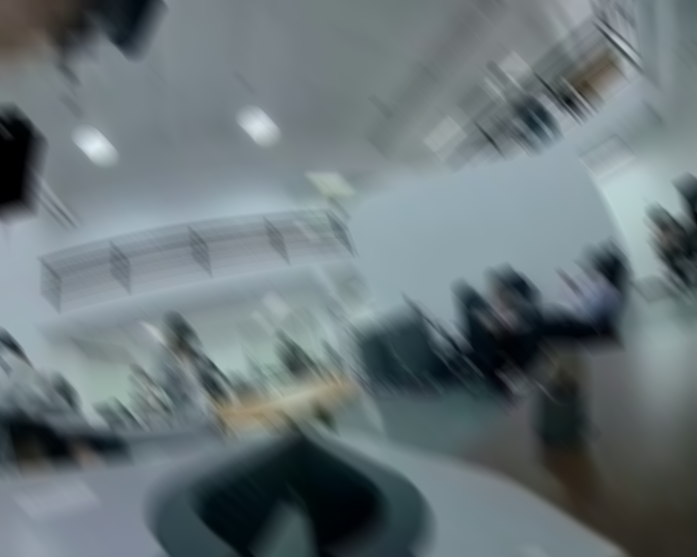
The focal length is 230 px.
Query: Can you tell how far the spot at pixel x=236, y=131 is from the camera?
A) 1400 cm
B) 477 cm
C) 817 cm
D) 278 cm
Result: B
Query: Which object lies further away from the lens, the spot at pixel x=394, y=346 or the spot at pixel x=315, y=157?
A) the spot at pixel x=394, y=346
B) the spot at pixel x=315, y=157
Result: B
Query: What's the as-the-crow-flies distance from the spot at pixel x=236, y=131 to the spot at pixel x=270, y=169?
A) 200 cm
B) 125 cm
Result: B
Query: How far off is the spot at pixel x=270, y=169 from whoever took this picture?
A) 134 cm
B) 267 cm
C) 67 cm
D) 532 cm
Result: D
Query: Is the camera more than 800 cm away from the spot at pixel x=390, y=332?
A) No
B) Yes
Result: A
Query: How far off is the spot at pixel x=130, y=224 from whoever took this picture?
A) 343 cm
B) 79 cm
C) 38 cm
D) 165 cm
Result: A
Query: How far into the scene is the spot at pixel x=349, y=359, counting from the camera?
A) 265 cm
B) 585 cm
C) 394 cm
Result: C
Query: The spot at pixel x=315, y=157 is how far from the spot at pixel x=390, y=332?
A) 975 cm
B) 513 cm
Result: B
